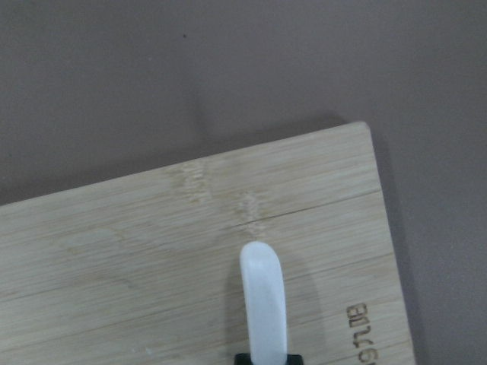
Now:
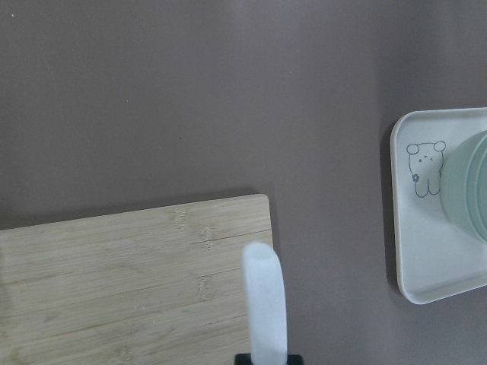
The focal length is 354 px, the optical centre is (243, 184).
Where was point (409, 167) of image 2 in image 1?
out of view
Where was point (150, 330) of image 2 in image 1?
out of view
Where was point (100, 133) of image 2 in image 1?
[44, 49]
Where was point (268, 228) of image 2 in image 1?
[374, 188]
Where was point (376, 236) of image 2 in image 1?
out of view
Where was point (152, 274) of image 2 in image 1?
[156, 289]
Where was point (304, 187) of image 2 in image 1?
[443, 103]
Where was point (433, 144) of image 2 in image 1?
out of view
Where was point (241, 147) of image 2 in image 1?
[303, 40]
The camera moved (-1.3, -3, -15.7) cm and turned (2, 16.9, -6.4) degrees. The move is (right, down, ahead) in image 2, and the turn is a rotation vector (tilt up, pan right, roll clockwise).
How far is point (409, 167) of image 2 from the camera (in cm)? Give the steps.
Match in image 1: out of view, so can't triangulate
Estimated depth: about 40.3 cm
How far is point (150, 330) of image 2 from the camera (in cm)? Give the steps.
Match in image 1: out of view, so can't triangulate
Estimated depth: about 29.9 cm
